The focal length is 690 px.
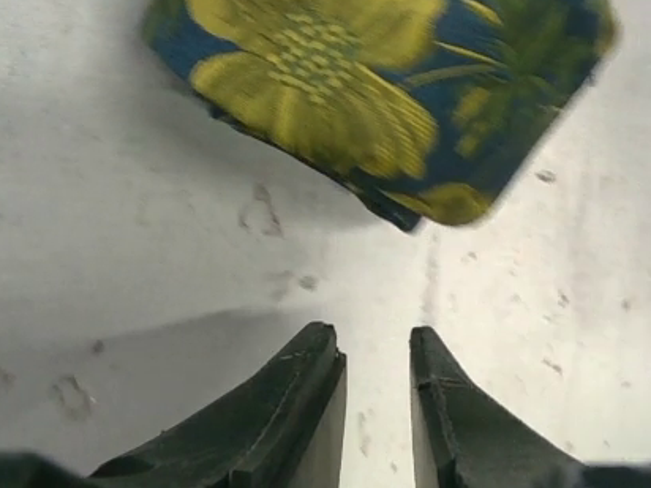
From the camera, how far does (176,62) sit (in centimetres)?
11.8

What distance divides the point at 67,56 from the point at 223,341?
74 mm

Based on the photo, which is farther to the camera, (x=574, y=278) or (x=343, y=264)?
(x=574, y=278)

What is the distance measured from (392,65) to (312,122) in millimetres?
17

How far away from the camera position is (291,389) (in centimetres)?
10.2

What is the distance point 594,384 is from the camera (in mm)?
296

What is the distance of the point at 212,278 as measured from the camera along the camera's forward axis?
0.551ft

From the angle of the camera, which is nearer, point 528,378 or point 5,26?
point 5,26

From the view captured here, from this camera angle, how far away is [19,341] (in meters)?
0.144

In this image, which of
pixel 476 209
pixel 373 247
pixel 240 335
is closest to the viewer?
pixel 476 209

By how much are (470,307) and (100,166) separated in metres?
0.133

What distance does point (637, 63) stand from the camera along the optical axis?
0.898ft

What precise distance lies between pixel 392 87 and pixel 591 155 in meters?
0.173

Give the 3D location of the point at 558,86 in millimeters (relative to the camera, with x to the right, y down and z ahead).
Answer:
(46, -31, 130)

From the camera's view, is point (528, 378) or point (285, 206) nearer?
point (285, 206)

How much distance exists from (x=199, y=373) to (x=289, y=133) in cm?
7.5

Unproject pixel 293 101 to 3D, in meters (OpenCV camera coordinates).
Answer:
(-0.005, -0.024, 0.119)

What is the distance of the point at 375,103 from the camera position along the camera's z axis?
0.119 meters

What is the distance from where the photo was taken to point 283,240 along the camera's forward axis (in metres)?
0.179

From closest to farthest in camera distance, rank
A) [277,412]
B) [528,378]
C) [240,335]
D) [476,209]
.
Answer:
[277,412] < [476,209] < [240,335] < [528,378]

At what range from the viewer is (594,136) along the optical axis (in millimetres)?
262

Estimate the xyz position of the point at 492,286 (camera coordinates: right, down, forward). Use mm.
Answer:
(59, 15, 237)

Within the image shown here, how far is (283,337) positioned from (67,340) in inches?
2.19
